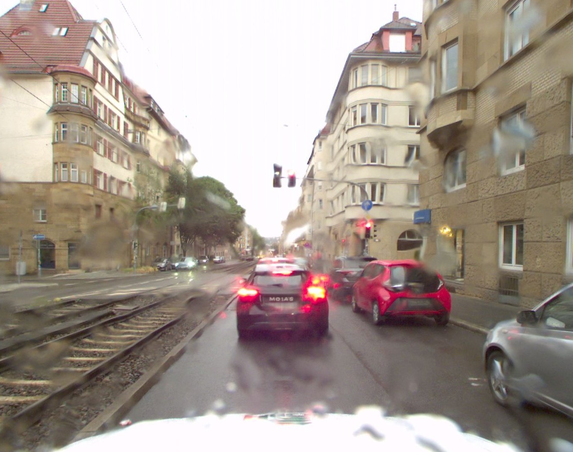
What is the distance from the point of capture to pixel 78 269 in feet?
114

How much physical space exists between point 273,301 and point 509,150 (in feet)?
31.4

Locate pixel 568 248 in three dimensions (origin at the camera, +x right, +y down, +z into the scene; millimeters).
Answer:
(6555, 545, 9935)

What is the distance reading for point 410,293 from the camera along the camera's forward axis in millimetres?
9095

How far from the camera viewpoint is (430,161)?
18.5m

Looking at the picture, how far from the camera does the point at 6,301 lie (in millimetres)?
13614

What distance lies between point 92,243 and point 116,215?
20.8 feet

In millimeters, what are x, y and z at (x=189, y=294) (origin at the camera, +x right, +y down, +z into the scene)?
(-4030, 2815, 16719)

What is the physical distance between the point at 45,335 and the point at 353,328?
6199mm

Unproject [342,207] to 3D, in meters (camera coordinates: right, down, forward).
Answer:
(5.49, -1.75, 42.01)

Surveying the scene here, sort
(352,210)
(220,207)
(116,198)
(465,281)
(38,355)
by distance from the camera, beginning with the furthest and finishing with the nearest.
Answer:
1. (220,207)
2. (116,198)
3. (352,210)
4. (465,281)
5. (38,355)

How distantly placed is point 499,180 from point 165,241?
5416 cm

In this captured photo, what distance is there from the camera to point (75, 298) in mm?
14687

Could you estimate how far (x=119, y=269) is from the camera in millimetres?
40170

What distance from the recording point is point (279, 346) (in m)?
7.38

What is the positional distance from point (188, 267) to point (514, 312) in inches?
1623

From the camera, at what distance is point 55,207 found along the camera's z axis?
34.0m

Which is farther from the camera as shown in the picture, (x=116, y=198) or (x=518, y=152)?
(x=116, y=198)

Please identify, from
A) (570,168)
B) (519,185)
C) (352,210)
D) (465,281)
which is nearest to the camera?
(570,168)

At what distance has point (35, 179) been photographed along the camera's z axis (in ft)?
112

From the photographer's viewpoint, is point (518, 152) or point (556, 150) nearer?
point (556, 150)

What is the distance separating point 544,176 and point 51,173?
35.1 meters

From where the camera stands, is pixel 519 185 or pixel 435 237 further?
pixel 435 237
